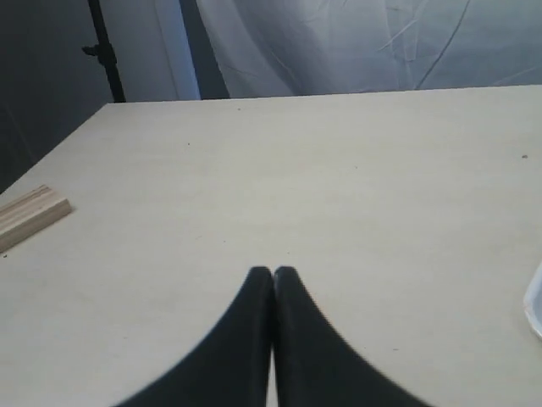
Horizontal alignment with the tray @ column 535, row 298 requires moving which way, left or right?
A) left
B) right
=> B
Side offset from my fingertips to the wooden block @ column 30, row 214?
A) right 10 inches
B) left 10 inches
=> B
how far forward must the claw go to be level with the tray @ column 535, row 298
A) 11 inches
B) 6 inches
=> B
How far is the wooden block @ column 30, row 214 from me, looking through this camera?
A) 8 inches
B) 17 inches
C) 71 inches
D) 35 inches
=> B
